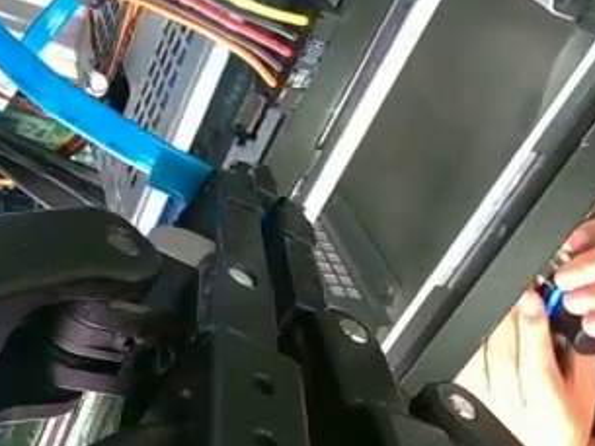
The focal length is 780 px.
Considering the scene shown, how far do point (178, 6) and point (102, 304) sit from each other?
8.0 centimetres

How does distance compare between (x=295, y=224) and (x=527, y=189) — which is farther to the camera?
(x=527, y=189)

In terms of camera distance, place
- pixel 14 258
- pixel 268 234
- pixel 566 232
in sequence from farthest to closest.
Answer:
pixel 566 232
pixel 268 234
pixel 14 258

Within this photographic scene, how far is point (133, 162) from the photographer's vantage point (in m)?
0.162

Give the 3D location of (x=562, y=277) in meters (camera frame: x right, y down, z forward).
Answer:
(0.153, 0.033, 0.473)

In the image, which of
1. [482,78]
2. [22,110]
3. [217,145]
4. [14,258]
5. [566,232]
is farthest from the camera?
[22,110]

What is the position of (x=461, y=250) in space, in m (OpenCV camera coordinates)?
(0.044, 0.008, 0.219)

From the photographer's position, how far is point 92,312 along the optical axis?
109 millimetres

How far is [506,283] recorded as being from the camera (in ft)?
0.730

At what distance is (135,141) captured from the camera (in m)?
0.161

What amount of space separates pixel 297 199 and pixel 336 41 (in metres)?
0.044

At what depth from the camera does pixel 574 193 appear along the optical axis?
0.209 m

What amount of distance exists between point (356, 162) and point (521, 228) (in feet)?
0.350

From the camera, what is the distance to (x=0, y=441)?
1.276ft

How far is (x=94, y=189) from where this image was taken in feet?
0.900

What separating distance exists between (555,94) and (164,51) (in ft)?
0.337

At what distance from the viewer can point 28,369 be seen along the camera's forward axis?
0.105 meters

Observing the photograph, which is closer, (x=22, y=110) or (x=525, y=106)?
(x=525, y=106)

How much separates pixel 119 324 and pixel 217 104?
9.3cm

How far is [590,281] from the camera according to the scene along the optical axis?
467 mm

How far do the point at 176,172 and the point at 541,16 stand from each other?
114mm

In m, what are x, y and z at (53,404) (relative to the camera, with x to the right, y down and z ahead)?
(-0.035, 0.026, 0.107)

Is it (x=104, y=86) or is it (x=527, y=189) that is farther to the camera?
(x=104, y=86)
